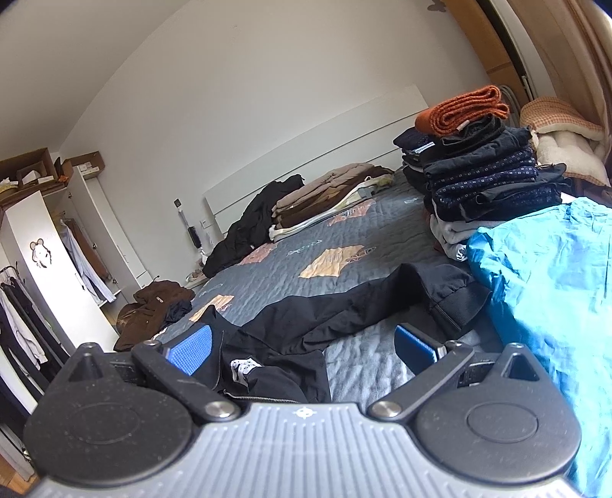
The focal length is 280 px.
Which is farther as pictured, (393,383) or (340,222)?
(340,222)

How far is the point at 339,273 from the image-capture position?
0.778 meters

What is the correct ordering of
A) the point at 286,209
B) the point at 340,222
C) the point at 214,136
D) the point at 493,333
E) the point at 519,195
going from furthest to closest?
the point at 214,136, the point at 286,209, the point at 340,222, the point at 519,195, the point at 493,333

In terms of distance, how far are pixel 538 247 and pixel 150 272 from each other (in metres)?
2.842

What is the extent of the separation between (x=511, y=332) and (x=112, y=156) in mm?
2889

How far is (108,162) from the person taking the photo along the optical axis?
210.5 centimetres

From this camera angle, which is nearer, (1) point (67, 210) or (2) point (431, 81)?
(2) point (431, 81)

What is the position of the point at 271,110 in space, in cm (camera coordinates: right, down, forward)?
(-21.2, -98.5, 171.3)

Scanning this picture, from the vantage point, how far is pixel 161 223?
2.256 m

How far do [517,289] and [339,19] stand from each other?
192.7 centimetres

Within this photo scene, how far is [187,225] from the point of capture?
2.210 m

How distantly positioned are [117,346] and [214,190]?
1.258 meters

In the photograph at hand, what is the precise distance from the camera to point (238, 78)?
1657 mm

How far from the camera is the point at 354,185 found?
143.0cm

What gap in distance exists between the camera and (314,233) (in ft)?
4.283

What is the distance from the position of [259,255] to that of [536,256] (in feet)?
4.126

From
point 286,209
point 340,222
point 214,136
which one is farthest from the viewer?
point 214,136

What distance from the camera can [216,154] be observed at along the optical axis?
75.36 inches

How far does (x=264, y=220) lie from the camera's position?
1.515 m

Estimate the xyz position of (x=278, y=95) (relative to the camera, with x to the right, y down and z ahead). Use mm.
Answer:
(-165, -1078, 1662)

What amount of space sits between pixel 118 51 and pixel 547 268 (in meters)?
2.779

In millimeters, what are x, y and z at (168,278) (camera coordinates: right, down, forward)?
(-1268, 178, 2464)

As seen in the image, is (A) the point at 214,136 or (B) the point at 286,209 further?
(A) the point at 214,136
